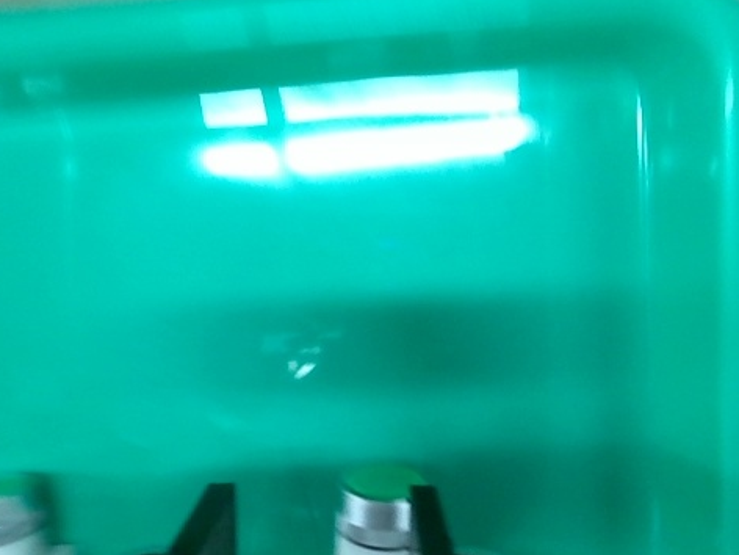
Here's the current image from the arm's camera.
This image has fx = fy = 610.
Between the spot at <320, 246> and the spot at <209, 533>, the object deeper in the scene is the spot at <320, 246>.
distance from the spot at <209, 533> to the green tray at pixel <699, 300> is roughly one hundred fifty millimetres
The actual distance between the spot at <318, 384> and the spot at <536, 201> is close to ninety-three millimetres.
